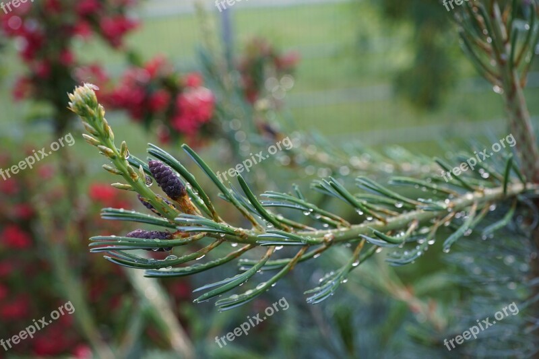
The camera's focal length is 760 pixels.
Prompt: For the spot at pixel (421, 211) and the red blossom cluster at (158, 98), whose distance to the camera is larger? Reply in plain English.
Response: When the spot at pixel (421, 211) and the red blossom cluster at (158, 98) are compared by camera distance, the farther is the red blossom cluster at (158, 98).

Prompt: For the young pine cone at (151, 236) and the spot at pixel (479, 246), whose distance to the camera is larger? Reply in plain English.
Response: When the young pine cone at (151, 236) and the spot at pixel (479, 246) are compared by camera distance, the farther is the spot at pixel (479, 246).

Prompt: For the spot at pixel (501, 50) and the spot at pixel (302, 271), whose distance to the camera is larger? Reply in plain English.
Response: When the spot at pixel (501, 50) and the spot at pixel (302, 271) are compared by camera distance, the farther is the spot at pixel (302, 271).

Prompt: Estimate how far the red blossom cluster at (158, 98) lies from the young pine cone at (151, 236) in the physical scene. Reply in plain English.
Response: The segment joining the young pine cone at (151, 236) and the red blossom cluster at (158, 98) has a length of 40.4 centimeters.

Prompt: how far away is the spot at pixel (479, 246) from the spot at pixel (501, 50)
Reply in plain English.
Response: As the crow flies, the spot at pixel (501, 50) to the spot at pixel (479, 246) is 7.2 centimeters.

